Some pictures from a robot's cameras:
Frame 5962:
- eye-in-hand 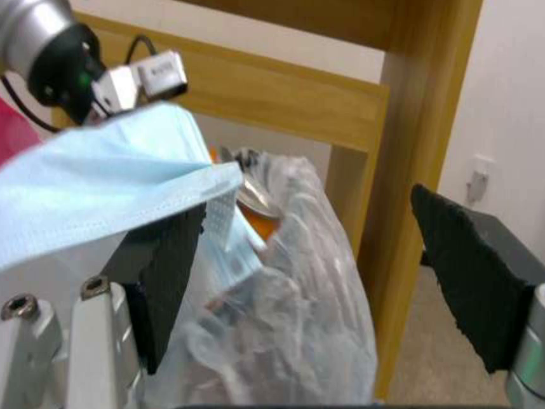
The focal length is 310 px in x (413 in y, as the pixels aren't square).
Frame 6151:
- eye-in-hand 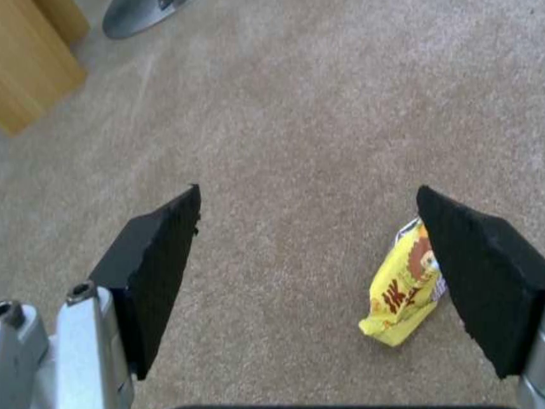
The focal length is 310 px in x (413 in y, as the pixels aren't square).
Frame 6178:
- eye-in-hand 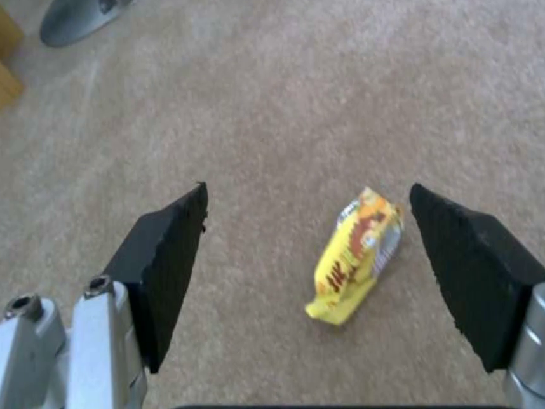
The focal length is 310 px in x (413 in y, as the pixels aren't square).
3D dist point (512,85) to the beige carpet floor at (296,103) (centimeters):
24
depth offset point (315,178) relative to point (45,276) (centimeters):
-10
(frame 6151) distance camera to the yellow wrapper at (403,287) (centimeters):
26
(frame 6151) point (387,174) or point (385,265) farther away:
point (387,174)
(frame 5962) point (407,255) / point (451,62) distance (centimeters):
27
